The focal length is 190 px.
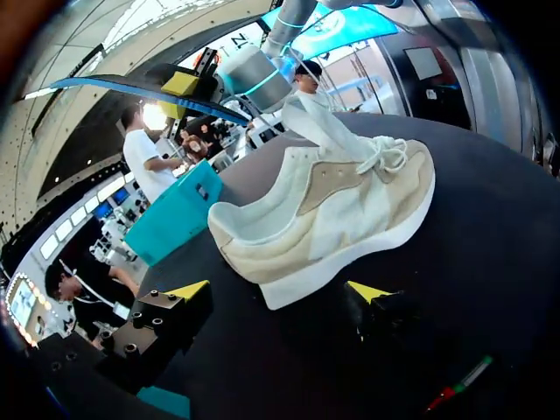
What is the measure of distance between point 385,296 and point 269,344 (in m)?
0.138

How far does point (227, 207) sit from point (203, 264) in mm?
220

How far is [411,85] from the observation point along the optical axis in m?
1.099

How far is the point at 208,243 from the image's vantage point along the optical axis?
40.1cm

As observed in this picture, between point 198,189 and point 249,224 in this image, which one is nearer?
point 249,224

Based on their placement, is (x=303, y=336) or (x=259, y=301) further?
(x=259, y=301)

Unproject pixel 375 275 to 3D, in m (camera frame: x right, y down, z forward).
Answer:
(0.097, 0.060, 0.159)

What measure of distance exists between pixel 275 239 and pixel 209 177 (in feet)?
1.959

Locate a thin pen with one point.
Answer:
(461, 385)

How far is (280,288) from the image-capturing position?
173mm

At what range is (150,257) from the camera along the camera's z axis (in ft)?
1.595

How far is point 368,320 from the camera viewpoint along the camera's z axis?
2.72 inches

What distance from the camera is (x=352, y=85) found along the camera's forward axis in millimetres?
1768

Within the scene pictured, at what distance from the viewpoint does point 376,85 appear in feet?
5.889

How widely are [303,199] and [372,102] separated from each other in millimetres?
2173

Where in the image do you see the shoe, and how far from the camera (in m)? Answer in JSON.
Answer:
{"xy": [332, 210], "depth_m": 0.142}

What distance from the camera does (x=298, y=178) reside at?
7.87 inches

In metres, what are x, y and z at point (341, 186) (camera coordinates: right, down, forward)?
(0.051, -0.022, 0.141)
